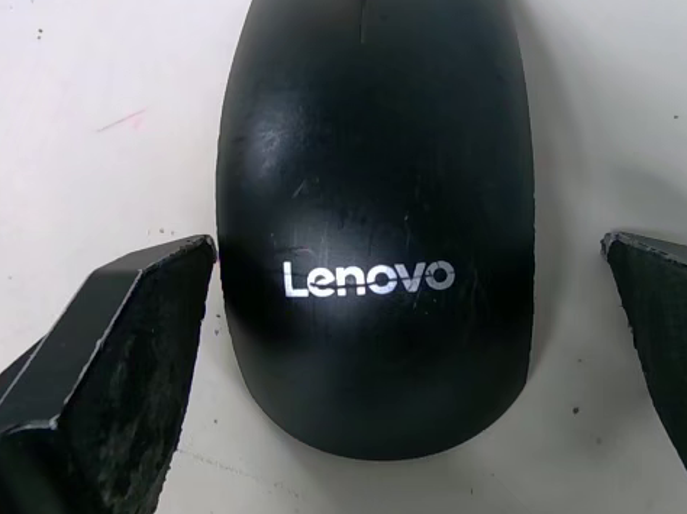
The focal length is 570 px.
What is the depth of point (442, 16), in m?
0.105
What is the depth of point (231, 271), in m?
0.094
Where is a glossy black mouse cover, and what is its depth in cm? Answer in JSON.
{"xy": [376, 206], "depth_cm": 8.7}
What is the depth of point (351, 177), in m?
0.089
